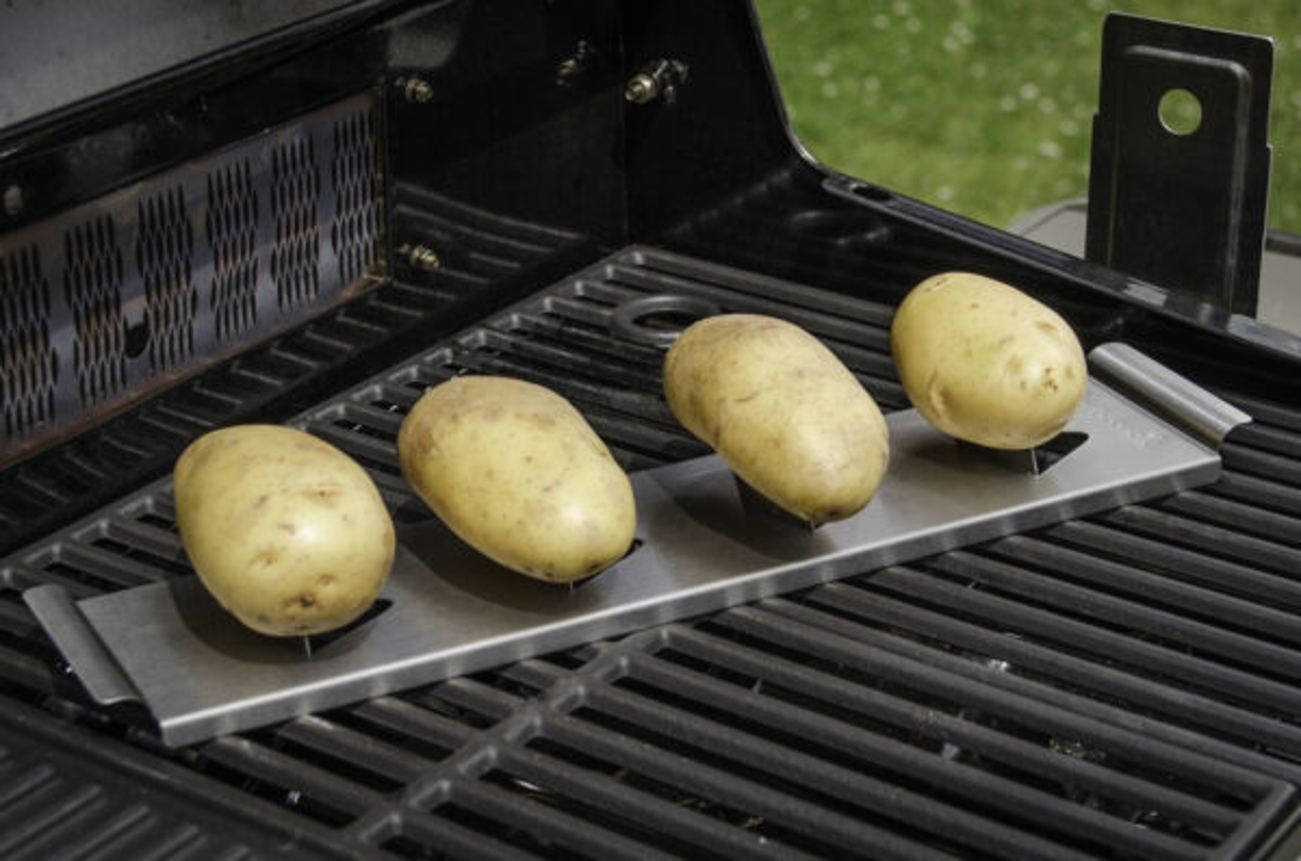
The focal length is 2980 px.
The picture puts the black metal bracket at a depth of one hundred twenty-one centimetres.
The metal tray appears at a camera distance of one hundred two centimetres.
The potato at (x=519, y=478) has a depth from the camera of ninety-eight centimetres.
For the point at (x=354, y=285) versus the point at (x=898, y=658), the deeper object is the point at (x=354, y=285).
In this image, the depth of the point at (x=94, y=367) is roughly one hundred seven centimetres.
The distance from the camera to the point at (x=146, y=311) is one hundred eight centimetres.
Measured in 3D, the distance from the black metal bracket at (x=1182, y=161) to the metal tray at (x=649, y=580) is thirty-three centimetres.
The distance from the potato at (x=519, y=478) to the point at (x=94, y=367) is eighteen centimetres.
